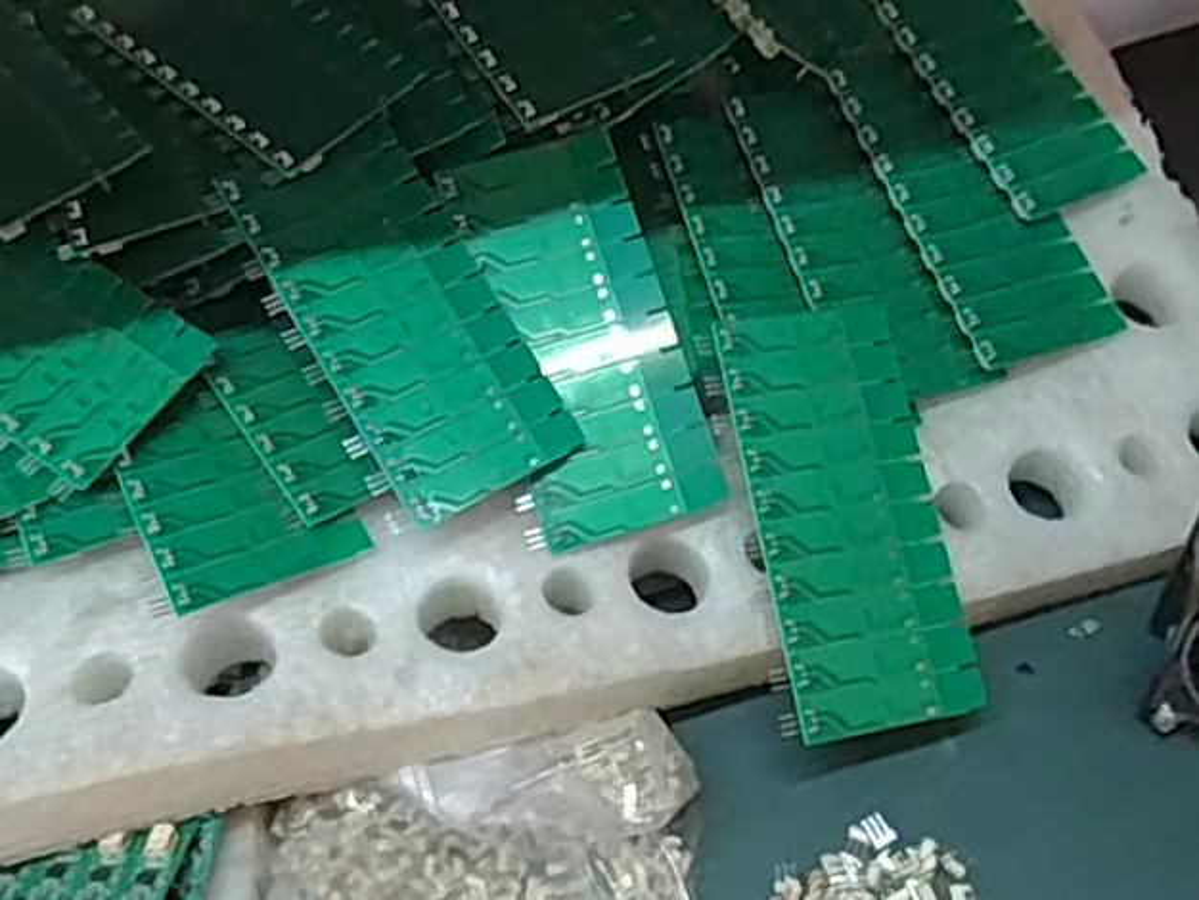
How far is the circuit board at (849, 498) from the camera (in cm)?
37.4
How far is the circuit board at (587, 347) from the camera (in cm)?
38.7
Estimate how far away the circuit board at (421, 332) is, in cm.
37.7
